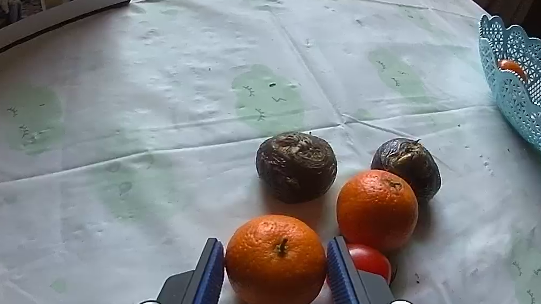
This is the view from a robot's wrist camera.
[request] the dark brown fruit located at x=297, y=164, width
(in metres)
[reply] About 0.038 m
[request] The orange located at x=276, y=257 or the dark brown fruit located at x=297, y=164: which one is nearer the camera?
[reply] The orange
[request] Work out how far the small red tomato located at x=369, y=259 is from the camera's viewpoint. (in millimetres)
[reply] About 127 mm
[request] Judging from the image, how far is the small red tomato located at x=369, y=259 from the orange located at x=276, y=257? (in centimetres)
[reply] About 4.1 cm
